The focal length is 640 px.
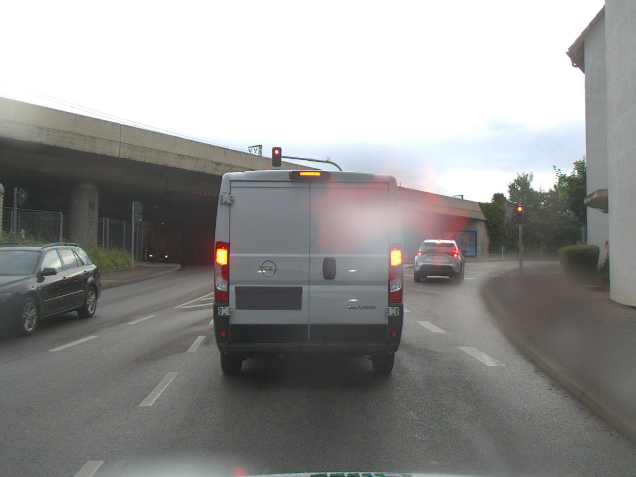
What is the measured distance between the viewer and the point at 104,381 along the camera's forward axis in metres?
7.09

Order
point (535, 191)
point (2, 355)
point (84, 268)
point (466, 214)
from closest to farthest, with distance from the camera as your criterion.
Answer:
1. point (2, 355)
2. point (84, 268)
3. point (466, 214)
4. point (535, 191)

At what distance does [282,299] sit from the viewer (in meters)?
6.72

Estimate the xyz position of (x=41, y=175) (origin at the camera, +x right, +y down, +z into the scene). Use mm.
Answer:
(-15154, -3281, 35366)

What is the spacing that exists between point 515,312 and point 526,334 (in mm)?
2839

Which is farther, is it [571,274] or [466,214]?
[466,214]

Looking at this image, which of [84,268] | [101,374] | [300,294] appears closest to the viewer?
[300,294]

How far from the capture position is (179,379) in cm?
663

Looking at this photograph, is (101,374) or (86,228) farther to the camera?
(86,228)

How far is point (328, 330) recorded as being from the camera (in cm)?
672

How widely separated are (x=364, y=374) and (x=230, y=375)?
152 cm

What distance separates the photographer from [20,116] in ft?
100

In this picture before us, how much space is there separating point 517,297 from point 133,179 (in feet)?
92.4

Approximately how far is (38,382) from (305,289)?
3.10m

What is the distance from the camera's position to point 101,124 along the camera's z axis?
34.0 meters

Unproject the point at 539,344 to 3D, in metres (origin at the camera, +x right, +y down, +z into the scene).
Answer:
(3.18, 1.44, 9.16)

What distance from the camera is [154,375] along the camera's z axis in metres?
7.40

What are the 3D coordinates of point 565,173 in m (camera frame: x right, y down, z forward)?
(12.97, -3.24, 33.38)

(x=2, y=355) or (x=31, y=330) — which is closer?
(x=2, y=355)

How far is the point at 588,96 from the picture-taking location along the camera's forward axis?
87.3ft

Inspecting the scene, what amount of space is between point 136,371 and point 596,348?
5.93 meters

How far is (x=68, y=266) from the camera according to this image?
1346 cm

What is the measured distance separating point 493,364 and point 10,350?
6801 millimetres
